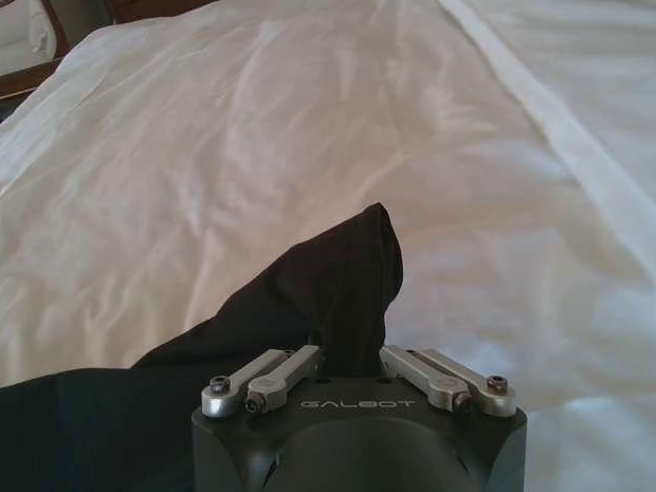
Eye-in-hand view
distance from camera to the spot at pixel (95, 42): 1.289 m
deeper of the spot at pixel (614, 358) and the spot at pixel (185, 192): the spot at pixel (185, 192)
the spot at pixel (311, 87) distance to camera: 0.677 m
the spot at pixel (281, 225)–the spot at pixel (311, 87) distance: 0.313 m
